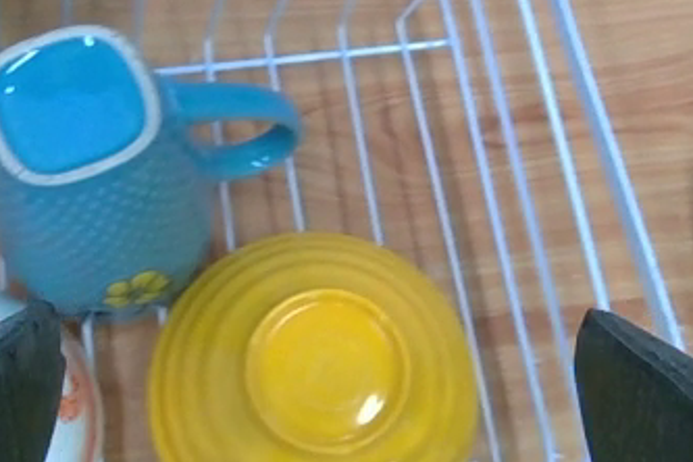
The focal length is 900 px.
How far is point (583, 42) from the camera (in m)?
0.445
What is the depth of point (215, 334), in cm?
31.5
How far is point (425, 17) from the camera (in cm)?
44.2
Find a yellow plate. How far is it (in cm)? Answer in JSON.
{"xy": [313, 367], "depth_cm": 29.8}
